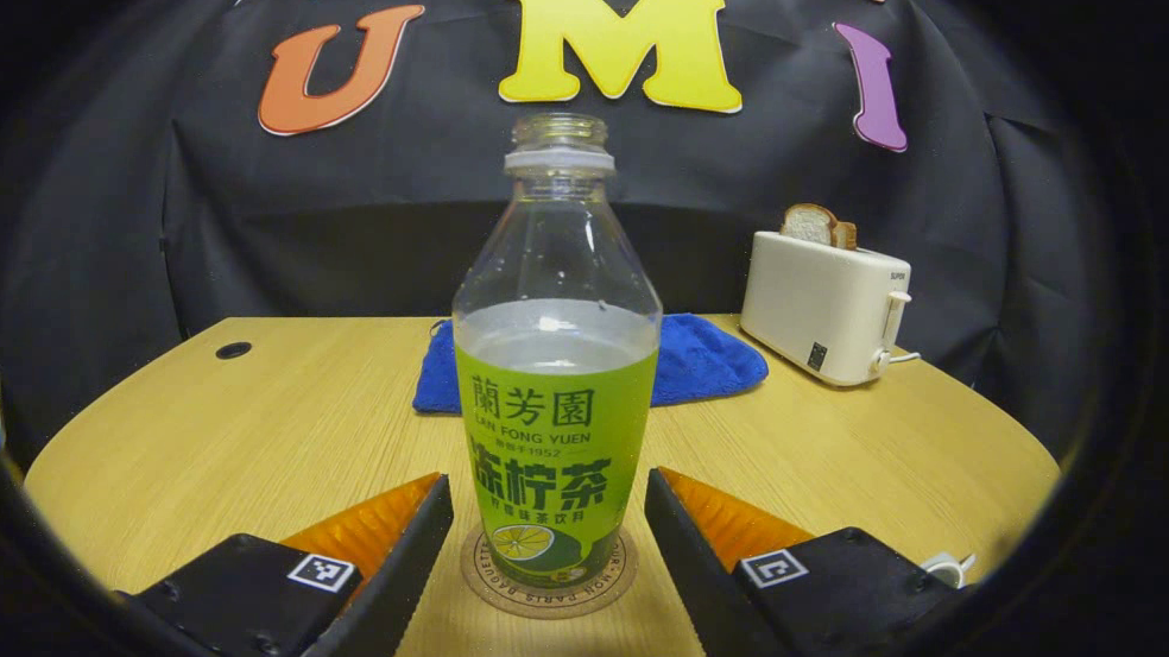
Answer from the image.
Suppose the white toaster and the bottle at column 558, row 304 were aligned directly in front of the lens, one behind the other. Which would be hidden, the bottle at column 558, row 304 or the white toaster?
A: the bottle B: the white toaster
B
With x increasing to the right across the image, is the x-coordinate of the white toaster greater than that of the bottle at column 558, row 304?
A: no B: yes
B
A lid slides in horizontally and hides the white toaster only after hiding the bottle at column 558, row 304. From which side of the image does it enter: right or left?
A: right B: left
B
